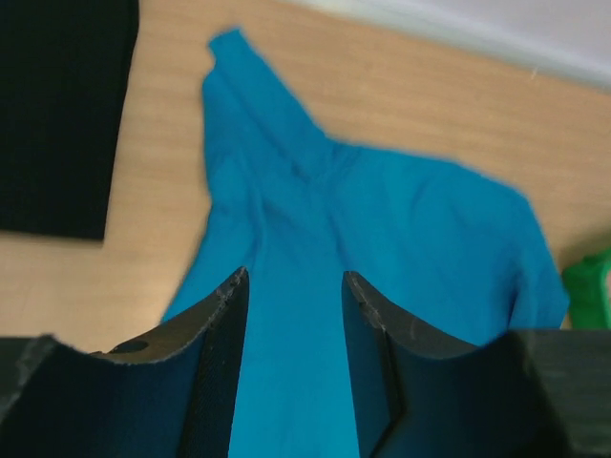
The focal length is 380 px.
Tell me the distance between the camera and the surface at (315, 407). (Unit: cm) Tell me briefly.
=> The depth is 39.9 cm.
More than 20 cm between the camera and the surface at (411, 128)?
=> Yes.
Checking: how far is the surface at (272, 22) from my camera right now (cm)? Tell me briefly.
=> 37.9 cm or so.
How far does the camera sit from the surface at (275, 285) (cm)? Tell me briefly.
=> It's 38.3 cm away.
